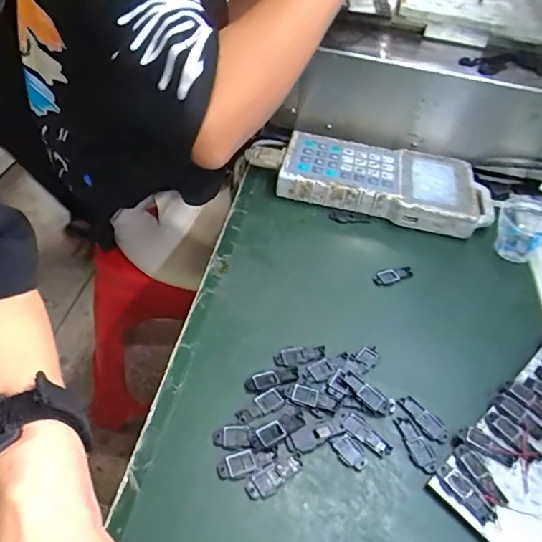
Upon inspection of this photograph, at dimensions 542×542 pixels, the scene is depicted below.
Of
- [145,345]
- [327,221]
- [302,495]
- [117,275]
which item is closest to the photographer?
[302,495]

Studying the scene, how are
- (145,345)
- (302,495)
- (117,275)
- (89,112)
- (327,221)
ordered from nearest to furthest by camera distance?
(302,495) → (327,221) → (89,112) → (117,275) → (145,345)

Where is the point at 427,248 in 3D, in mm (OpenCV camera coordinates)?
(154, -22, 468)

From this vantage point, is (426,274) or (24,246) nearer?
(24,246)

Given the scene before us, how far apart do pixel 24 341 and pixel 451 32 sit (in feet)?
1.697

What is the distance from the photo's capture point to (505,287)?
0.441 m

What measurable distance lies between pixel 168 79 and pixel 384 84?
26.3 centimetres

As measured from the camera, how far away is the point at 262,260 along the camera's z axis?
43.8cm

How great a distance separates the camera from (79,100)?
619 millimetres

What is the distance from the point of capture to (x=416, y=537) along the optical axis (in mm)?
285

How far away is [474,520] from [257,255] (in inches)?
10.41

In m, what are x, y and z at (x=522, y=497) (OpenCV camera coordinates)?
(0.159, 0.144, 0.300)

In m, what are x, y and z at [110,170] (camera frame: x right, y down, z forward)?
(-0.232, -0.145, 0.688)

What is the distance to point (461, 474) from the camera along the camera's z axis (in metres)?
0.304

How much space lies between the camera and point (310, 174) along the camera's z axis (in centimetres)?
48.4

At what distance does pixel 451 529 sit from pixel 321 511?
3.14 inches

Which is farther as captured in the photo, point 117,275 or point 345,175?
point 117,275

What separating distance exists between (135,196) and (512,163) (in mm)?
500

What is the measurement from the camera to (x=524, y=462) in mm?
315

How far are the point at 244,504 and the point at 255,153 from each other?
0.354 meters

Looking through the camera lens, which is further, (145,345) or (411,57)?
(145,345)

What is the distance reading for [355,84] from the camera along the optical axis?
0.574 meters

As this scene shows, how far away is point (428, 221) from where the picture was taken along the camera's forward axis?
0.473 meters
